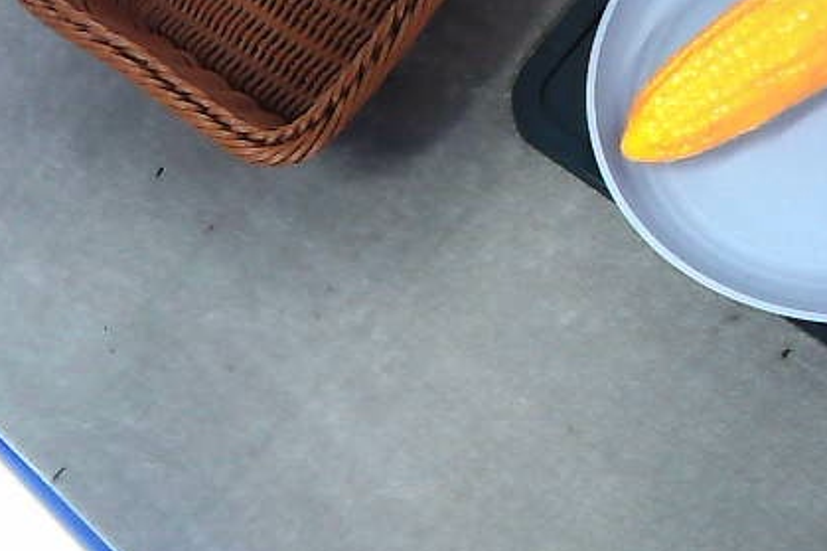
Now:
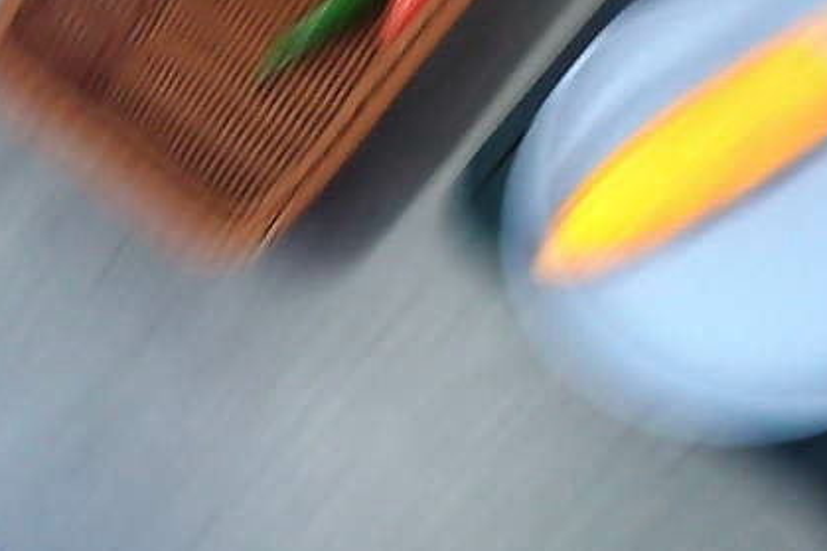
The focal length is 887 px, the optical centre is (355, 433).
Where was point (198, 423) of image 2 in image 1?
[257, 333]
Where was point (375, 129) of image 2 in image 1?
[439, 10]
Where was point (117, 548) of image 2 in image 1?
[179, 461]
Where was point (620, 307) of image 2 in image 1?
[709, 197]
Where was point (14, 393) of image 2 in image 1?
[70, 306]
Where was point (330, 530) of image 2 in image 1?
[395, 441]
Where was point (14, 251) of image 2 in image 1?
[63, 157]
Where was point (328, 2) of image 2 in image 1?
out of view
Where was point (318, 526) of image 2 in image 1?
[383, 437]
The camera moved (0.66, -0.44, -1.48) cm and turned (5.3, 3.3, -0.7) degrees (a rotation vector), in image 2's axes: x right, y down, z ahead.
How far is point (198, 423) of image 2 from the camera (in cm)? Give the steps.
Match in image 1: (257, 333)
Lens distortion: small
Without the rotation = (257, 333) rotated by (-5.3, -3.3, 0.7) degrees = (206, 414)
Shift in y = 414 - 423 = -9 px, too small to triangulate
Depth ~ 43.5 cm
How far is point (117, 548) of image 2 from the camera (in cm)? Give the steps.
Match in image 1: (179, 461)
Lens distortion: small
Without the rotation = (179, 461) rotated by (-5.3, -3.3, 0.7) degrees = (123, 542)
Shift in x = 123 - 117 = 6 px, too small to triangulate
Depth ~ 42.7 cm
